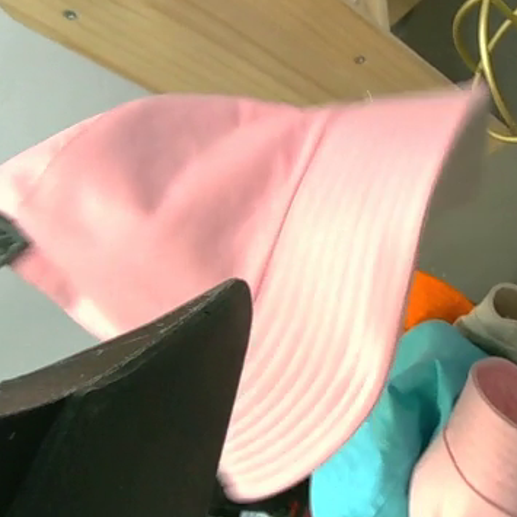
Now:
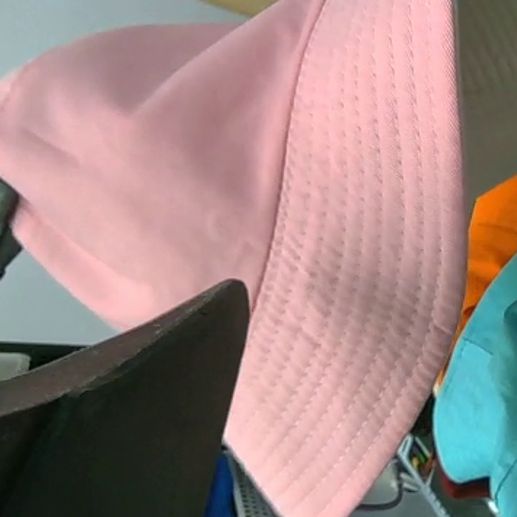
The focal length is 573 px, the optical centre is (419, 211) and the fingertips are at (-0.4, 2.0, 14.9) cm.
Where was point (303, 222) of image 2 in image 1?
[276, 309]
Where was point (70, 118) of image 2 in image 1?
[94, 202]
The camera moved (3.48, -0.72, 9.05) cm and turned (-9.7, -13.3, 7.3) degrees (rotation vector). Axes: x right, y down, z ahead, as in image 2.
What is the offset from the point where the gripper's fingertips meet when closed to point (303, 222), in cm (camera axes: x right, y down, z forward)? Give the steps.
In image 1: (276, 309)
Lens distortion: small
Corrected for the turn = (276, 309) rotated by (9.7, 13.3, -7.3) degrees = (420, 218)
Shift in x = 420 - 303 = 117 px
Pixels from centre = 420 - 419 = 1 px
Depth = (focal length × move right - pixels from centre × move ahead) / shift = (573 × 3.48 - 1 × 9.05) / 117 = (1994.04 - 9.05) / 117 = 1984.99 / 117 = 17.0 cm
Right of the camera = (x - centre x) × depth / focal length = (303 - 419) × 17.0 / 573 = -3.4 cm
Down from the camera = (y - centre y) × depth / focal length = (222 - 211) × 17.0 / 573 = 0.3 cm
From the fingertips = (right, down, depth) - fingertips = (-3.4, 0.3, 17.0) - (-0.4, 2.0, 14.9) = (-3.0, -1.7, 2.1) cm
Between the fingers? no
